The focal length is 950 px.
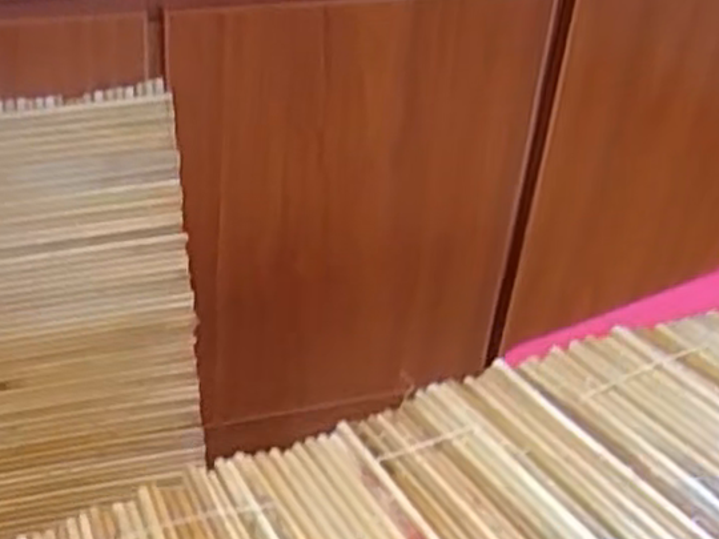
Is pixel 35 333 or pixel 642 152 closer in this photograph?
pixel 35 333

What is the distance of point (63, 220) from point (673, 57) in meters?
0.77

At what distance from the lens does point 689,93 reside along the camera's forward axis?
1.23 m

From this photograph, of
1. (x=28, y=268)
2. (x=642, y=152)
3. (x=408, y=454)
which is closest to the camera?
(x=408, y=454)

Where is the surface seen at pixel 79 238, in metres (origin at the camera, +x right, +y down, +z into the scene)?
(-0.237, -0.026, 0.780)

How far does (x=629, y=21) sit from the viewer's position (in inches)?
45.70

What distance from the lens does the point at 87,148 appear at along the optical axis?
0.77 m

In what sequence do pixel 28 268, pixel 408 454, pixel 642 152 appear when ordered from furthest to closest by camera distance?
pixel 642 152 > pixel 28 268 > pixel 408 454

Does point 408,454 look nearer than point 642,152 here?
Yes

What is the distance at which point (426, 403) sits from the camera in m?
0.52

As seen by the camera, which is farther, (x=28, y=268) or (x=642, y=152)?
(x=642, y=152)

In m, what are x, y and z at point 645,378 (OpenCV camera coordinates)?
(0.144, 0.058, 0.515)

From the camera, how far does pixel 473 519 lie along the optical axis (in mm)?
425

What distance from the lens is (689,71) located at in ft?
3.97

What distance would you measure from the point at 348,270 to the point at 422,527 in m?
0.64

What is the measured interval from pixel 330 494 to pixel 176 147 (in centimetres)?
43.9

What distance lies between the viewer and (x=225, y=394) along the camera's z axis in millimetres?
853

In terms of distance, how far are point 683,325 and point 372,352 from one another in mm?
573

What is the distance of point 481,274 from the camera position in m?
1.07

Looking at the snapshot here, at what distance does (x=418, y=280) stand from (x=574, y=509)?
2.117ft

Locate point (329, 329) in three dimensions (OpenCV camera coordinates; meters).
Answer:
(-0.037, 0.070, 1.094)

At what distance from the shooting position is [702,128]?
124.5 cm

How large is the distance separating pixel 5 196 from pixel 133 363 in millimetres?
182
